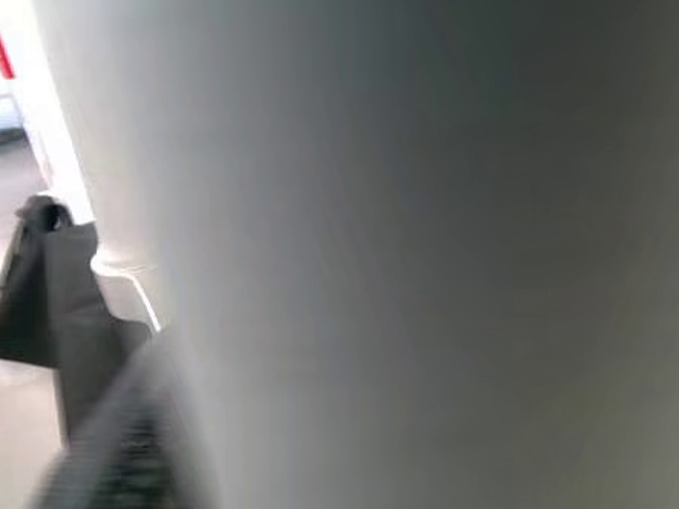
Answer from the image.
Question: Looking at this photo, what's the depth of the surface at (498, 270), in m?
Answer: The camera is 0.052 m from the surface at (498, 270).

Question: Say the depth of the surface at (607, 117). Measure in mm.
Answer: 49 mm from the camera.

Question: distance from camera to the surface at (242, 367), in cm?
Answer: It's about 6.0 cm away.

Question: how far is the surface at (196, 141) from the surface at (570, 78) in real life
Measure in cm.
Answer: Close to 3.1 cm.

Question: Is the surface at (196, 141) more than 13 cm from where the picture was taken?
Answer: no

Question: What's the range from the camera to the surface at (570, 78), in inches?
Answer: Maybe 1.9 in.

